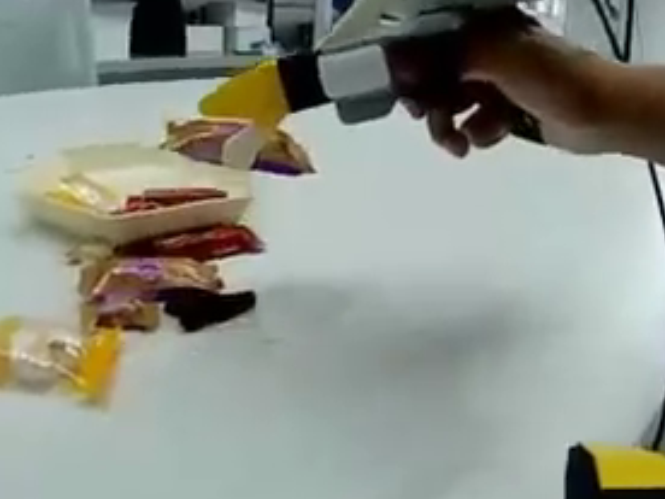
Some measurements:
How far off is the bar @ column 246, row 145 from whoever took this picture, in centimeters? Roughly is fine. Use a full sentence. The depth of the bar @ column 246, row 145 is 26 cm.
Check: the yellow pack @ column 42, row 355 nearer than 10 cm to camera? no
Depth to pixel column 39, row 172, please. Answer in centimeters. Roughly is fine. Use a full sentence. In this image, the depth of pixel column 39, row 172 is roughly 40 cm.
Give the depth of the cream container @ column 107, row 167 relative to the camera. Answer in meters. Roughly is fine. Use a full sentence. The range from the camera to the cream container @ column 107, row 167 is 0.46 m.
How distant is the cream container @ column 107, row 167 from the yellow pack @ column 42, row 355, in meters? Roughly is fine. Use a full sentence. In the real scene, the yellow pack @ column 42, row 355 and the cream container @ column 107, row 167 are separated by 0.30 m, point to point.
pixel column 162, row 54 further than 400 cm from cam no
